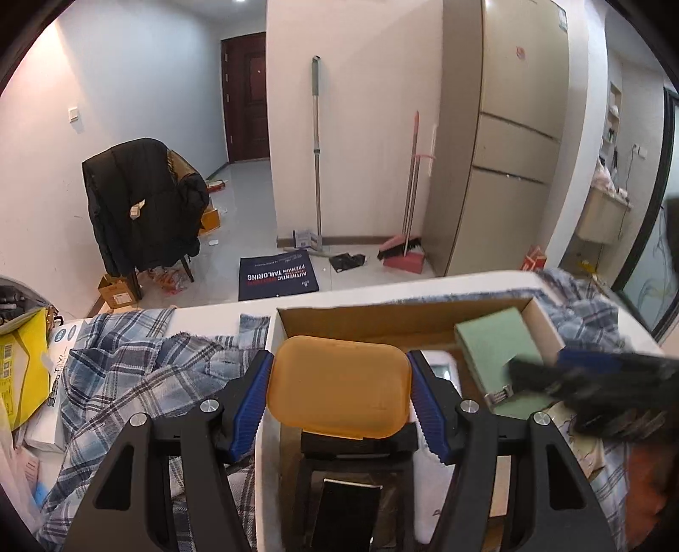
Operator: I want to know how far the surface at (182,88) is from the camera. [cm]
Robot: ~183.4 cm
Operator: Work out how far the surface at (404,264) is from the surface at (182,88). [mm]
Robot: ~2947 mm
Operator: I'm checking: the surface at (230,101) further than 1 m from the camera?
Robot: yes
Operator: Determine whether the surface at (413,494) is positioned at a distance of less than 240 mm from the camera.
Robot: yes
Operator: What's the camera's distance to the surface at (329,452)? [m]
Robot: ~0.124 m
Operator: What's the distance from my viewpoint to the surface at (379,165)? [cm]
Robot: ~136.4 cm
